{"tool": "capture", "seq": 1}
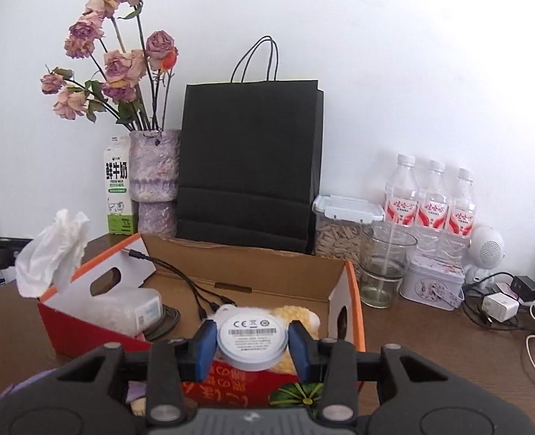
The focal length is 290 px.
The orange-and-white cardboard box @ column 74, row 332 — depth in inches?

Approx. 8.9 inches

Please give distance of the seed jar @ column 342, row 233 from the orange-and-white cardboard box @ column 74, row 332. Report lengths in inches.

Approx. 16.2 inches

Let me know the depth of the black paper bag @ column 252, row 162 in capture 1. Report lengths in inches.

Approx. 19.6 inches

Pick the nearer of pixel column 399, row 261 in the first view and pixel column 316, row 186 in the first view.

Pixel column 399, row 261 in the first view

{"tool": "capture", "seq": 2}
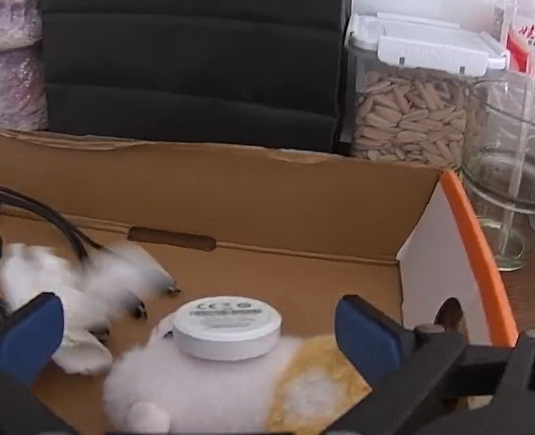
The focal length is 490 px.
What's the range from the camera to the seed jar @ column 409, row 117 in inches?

Approx. 13.5 inches

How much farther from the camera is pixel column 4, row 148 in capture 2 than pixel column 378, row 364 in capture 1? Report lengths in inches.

8.4 inches

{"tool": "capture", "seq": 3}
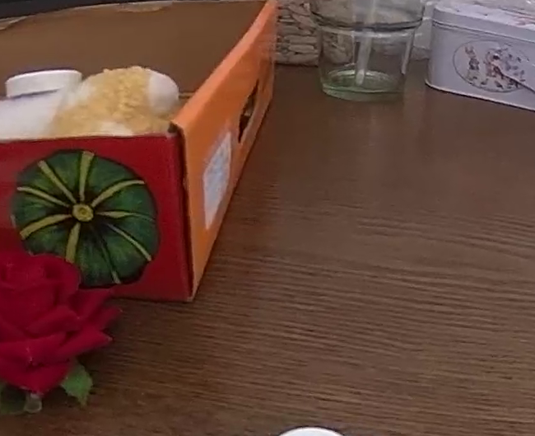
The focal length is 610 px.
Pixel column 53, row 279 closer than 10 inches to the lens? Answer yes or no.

Yes

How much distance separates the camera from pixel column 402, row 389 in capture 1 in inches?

Approx. 2.3 inches

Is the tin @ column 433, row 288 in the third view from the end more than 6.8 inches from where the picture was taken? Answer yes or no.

Yes

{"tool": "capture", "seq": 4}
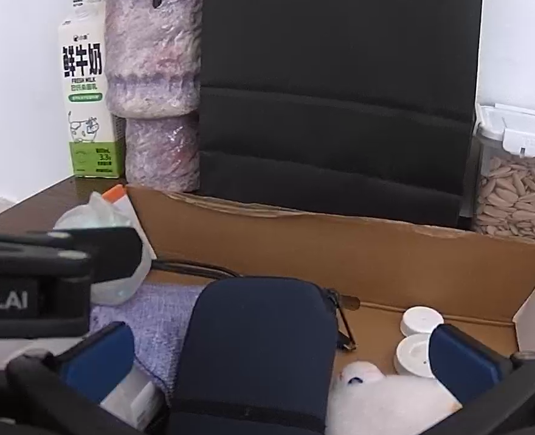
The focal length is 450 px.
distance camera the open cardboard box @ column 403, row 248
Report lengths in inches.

Approx. 11.7 inches

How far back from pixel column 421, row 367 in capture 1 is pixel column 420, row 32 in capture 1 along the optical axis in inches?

Approx. 14.6 inches

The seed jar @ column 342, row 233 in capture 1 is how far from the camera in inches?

Approx. 18.7 inches

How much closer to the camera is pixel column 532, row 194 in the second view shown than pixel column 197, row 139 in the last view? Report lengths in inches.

9.1 inches

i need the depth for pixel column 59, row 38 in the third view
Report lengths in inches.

Approx. 16.6 inches

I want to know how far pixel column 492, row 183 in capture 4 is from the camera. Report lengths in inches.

Approx. 13.5 inches

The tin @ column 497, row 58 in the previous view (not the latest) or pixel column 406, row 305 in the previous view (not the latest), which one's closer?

Pixel column 406, row 305 in the previous view (not the latest)

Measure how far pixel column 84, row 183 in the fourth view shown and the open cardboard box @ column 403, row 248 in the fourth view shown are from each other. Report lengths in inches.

Approx. 16.9 inches

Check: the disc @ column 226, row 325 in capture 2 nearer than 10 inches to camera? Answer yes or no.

Yes

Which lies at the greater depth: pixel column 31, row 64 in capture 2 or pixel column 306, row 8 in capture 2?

Pixel column 31, row 64 in capture 2

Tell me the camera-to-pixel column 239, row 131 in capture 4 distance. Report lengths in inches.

Approx. 16.9 inches

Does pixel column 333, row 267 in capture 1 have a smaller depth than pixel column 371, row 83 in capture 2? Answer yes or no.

No

